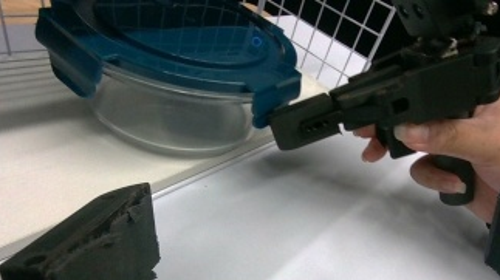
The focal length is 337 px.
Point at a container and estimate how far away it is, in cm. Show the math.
Pixel: (170, 117)
Edge pixels: (57, 77), (302, 77)
Apparent size = 302 - 57 = 245 px
Physical size ≈ 14.8 cm
Distance = focal length × physical size / apparent size = 337 × 14.8 / 245 = 20.4 cm
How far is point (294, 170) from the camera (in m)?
0.278
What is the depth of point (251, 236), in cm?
21.6
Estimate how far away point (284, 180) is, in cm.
26.5
